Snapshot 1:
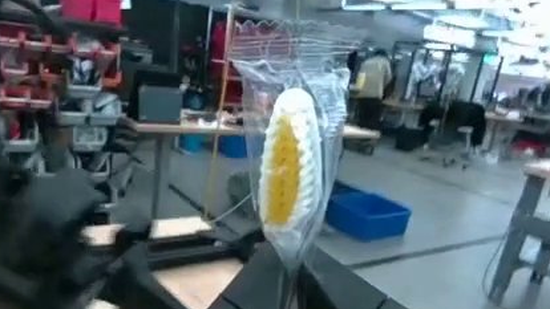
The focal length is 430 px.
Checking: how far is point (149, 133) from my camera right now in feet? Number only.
6.9
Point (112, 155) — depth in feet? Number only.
7.1
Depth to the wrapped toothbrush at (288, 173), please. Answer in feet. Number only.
0.3
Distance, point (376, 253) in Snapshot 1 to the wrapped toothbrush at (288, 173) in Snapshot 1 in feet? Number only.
9.6
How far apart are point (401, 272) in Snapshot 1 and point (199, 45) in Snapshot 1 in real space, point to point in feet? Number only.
11.2
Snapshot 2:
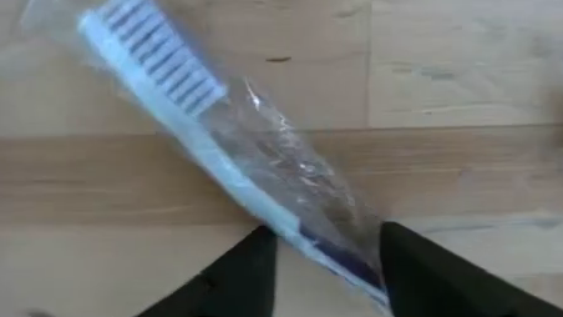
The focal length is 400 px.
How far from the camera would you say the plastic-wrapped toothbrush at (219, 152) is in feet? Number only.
0.3
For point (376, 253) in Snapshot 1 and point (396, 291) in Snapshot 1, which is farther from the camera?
point (376, 253) in Snapshot 1
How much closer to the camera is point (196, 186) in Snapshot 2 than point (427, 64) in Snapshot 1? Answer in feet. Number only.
18.9
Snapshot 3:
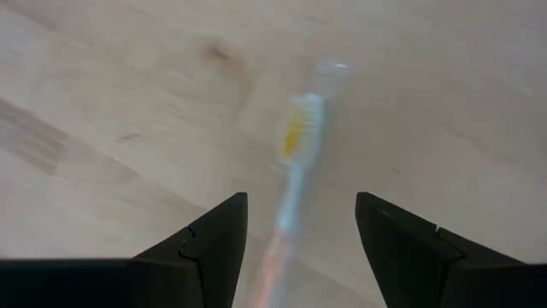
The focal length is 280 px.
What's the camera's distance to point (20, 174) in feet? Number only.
0.5
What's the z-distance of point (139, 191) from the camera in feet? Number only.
0.5
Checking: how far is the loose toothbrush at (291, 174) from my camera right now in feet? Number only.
0.5
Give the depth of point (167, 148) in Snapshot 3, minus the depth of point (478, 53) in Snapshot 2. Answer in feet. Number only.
0.2
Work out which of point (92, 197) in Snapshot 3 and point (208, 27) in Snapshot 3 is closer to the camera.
point (208, 27) in Snapshot 3
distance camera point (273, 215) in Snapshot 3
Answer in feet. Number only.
0.5
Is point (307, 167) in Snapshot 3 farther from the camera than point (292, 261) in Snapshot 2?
Yes.
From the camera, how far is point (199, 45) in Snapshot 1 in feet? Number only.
16.1
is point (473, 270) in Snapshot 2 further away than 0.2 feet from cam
Yes.
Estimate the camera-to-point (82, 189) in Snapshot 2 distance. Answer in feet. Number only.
0.3
